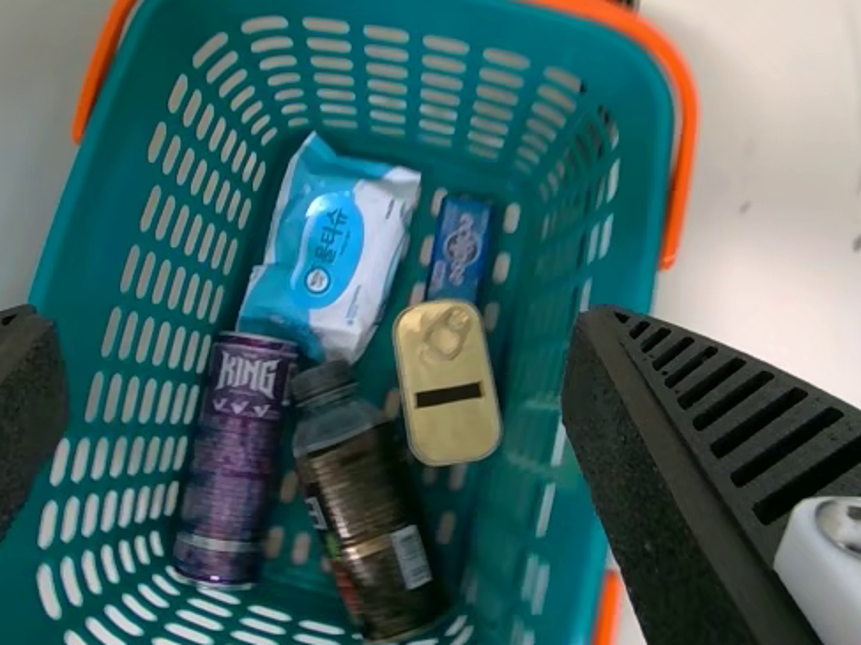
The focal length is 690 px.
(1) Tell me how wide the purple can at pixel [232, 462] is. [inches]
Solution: 2.2 inches
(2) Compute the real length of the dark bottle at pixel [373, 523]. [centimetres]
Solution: 16.2 centimetres
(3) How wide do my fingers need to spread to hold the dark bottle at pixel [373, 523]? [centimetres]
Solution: 6.3 centimetres
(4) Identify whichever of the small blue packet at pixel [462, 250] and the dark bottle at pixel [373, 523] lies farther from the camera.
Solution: the small blue packet
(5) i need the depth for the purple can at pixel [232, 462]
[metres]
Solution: 0.421 metres
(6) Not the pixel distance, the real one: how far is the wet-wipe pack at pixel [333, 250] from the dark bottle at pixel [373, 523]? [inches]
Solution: 6.8 inches
